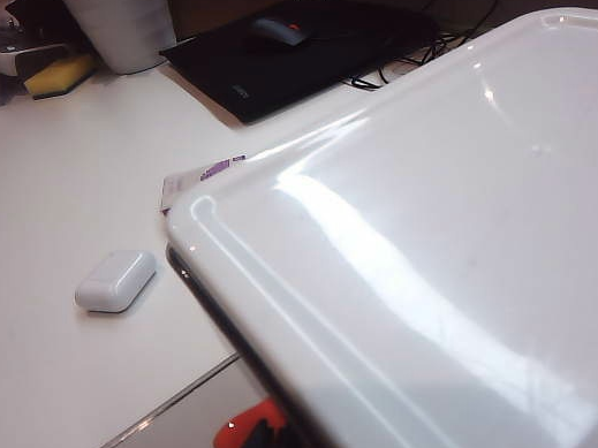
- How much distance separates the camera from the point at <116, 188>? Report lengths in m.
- 0.55 m.
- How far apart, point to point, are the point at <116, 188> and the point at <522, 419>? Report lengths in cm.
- 52 cm.
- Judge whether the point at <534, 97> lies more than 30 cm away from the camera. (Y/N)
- N.
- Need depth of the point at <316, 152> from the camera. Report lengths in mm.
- 154 mm.
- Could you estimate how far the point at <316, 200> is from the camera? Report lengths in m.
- 0.14 m.
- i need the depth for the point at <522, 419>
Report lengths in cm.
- 8 cm.
